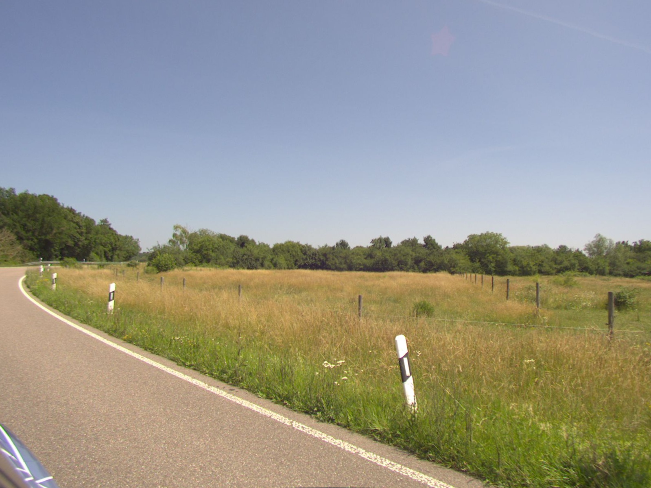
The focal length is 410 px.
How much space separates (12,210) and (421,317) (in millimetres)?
77549

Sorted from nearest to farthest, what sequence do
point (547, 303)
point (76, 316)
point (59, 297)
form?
point (76, 316) < point (59, 297) < point (547, 303)

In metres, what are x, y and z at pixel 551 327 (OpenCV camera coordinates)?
(8.68, 3.12, 15.35)

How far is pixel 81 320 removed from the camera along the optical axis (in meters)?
10.6

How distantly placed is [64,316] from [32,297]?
7211mm

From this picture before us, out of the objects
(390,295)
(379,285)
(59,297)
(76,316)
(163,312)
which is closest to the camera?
(76,316)

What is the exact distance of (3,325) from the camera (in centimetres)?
924

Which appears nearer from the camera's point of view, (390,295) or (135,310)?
(135,310)

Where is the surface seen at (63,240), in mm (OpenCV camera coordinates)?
(-48001, -610, 75603)

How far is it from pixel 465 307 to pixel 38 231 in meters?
73.5

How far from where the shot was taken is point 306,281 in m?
43.5

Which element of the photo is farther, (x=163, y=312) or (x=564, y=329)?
(x=564, y=329)

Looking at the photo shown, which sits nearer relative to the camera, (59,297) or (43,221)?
(59,297)

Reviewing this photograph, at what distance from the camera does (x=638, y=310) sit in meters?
22.6

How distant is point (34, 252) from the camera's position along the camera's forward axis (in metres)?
70.2

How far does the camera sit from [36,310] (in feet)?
40.1

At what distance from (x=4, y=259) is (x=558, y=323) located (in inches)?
2836

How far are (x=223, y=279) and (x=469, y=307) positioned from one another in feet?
85.4

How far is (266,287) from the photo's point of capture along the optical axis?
31944mm

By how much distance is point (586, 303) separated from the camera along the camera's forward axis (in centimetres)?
2369

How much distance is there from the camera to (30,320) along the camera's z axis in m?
10.3

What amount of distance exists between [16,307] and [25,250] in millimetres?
68407

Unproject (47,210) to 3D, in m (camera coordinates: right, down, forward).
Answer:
(-47.87, -5.56, 70.99)
